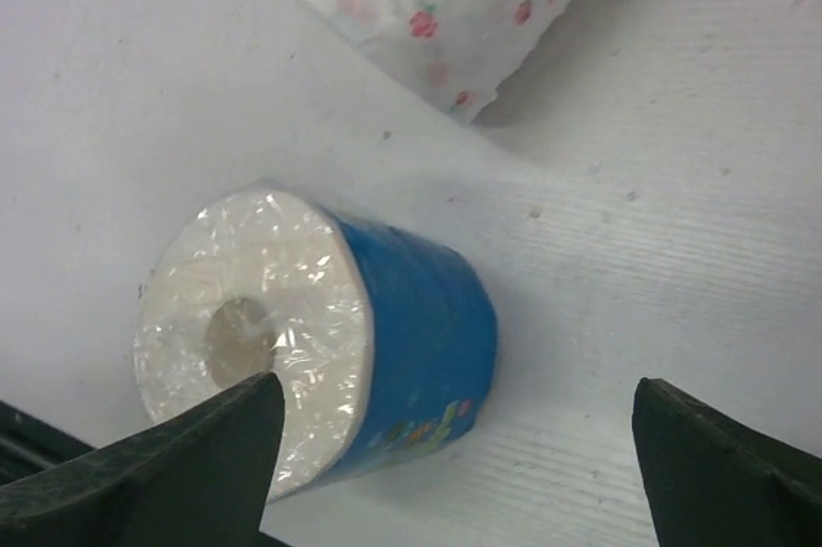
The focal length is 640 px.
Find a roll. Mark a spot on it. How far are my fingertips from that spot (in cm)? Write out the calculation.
Where the fingertips would meet: at (456, 385), depth ≈ 14.9 cm
Roll: at (299, 293), depth ≈ 21.0 cm
Forward = object depth - fingertip depth = 21.0 - 14.9 = 6.1 cm
Right of the fingertips ≈ -5.3 cm
Down from the fingertips ≈ -2.3 cm
Distance = sqrt(forward^2 + right^2 + down^2) = sqrt(6.1^2 + (-5.3)^2 + (-2.3)^2) = 8.4 cm
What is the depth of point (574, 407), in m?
0.272
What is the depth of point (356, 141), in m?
0.334
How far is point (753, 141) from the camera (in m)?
0.247
